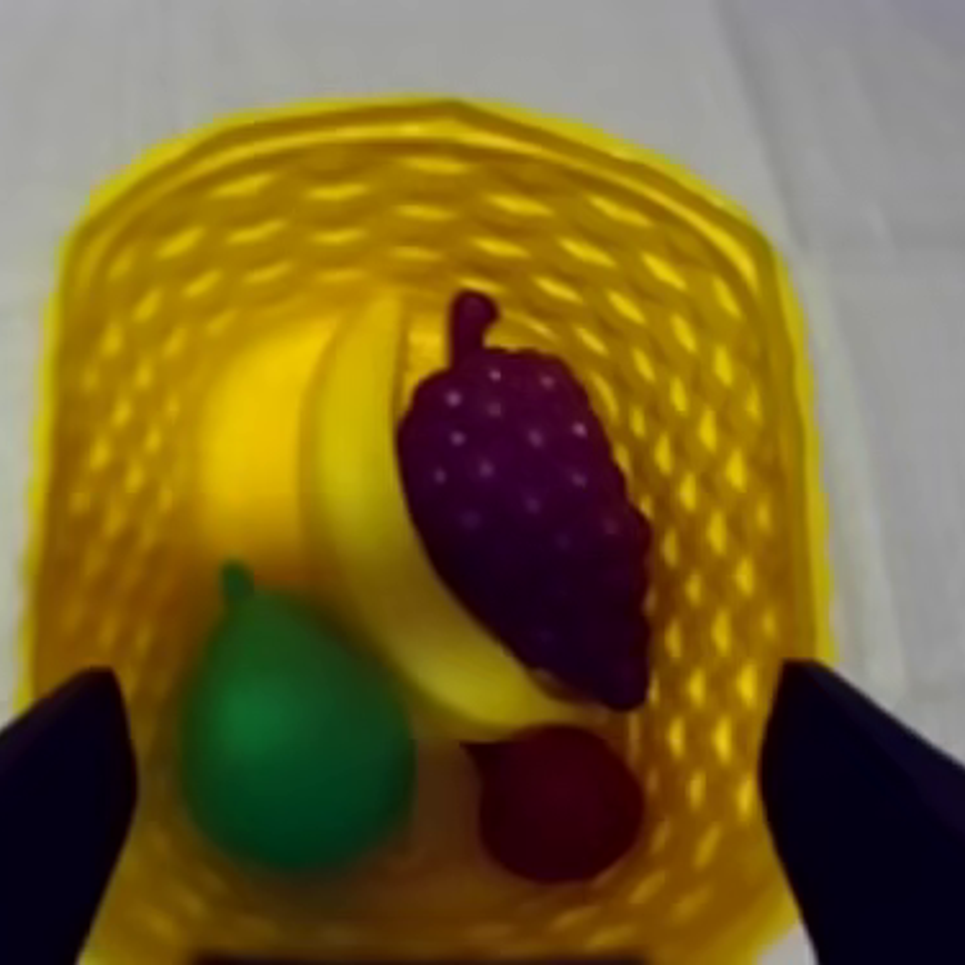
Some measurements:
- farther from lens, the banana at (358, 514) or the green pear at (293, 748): the banana
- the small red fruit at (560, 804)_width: 4.6 cm
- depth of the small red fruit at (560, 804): 25.8 cm
